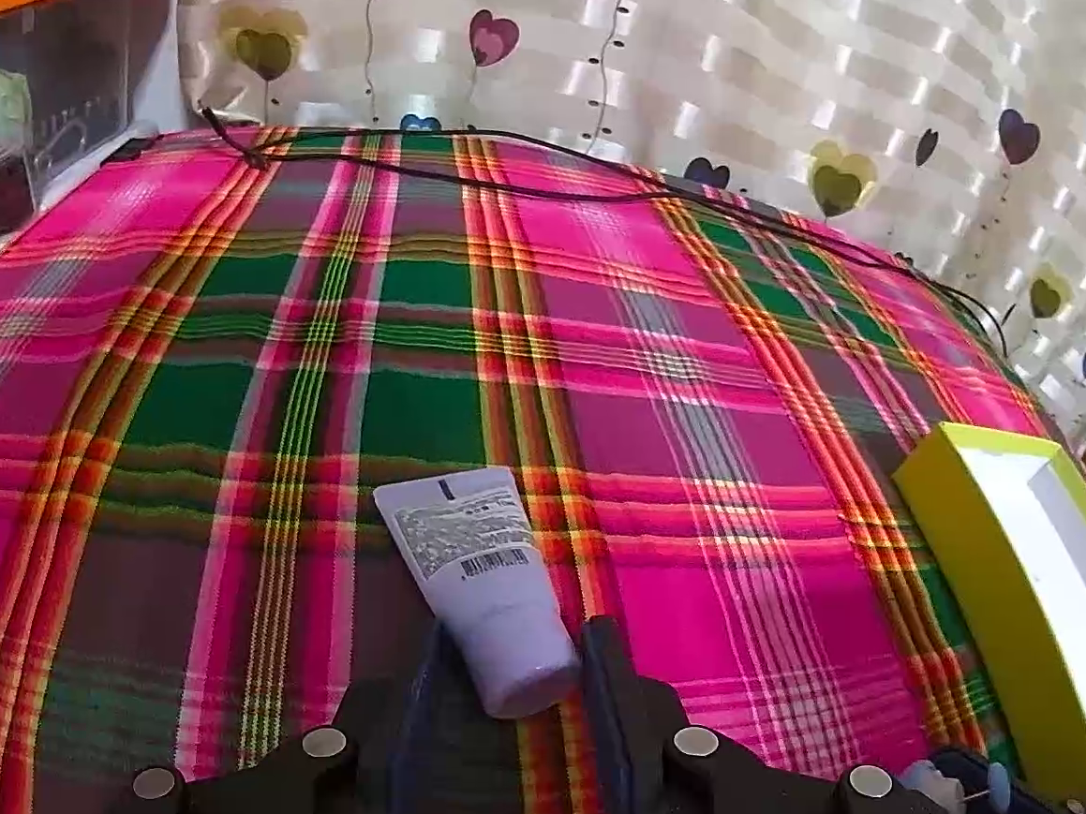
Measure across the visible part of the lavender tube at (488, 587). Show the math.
Real size ≈ 2.8 cm
Opposite edges: (431, 610), (545, 565)
Size in the image = √((545 - 431)² + (610 - 565)²) = 123 px
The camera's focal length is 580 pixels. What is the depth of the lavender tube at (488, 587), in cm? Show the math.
Distance = focal length × real size / size in the image = 580 × 2.8 / 123 = 13.2 cm
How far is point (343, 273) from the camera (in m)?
0.222
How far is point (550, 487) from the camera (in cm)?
16.8
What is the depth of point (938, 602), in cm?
17.1
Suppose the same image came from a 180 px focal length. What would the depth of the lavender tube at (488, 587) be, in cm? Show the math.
Distance = focal length × real size / size in the image = 180 × 2.8 / 123 = 4.1 cm
